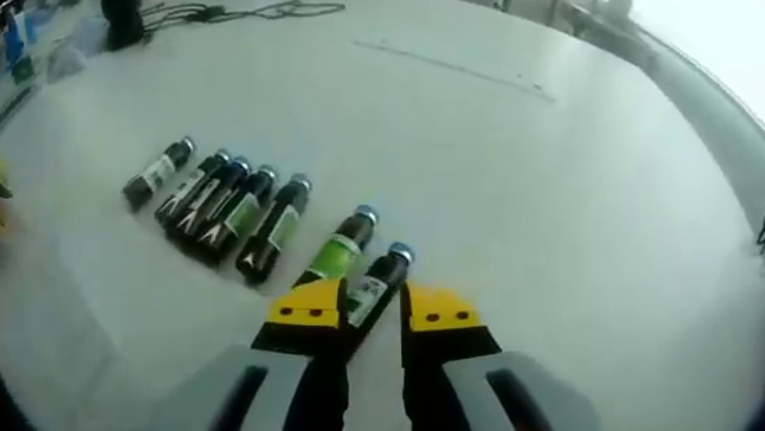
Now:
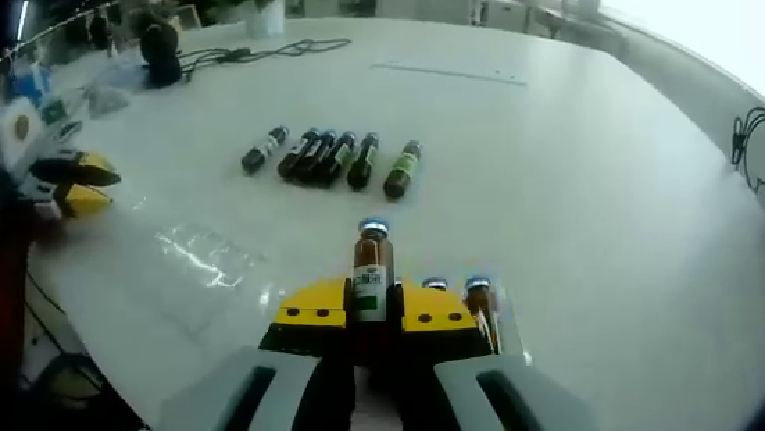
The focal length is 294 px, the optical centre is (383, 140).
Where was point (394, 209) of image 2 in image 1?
hidden
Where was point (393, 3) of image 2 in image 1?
out of view
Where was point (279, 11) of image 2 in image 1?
out of view
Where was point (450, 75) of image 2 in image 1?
[456, 71]
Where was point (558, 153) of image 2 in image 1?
[587, 232]
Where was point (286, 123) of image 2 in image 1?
[209, 122]
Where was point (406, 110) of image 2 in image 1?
[377, 122]
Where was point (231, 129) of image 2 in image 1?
[148, 123]
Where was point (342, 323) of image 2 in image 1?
on the gripper
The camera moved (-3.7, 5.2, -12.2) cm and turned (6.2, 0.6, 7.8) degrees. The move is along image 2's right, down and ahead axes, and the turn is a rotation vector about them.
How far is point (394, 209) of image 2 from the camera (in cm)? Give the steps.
Same point in image 1: hidden, so can't triangulate
Estimated depth ≈ 22.6 cm
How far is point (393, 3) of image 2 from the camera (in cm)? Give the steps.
Same point in image 1: out of view, so can't triangulate
Estimated depth ≈ 148.6 cm
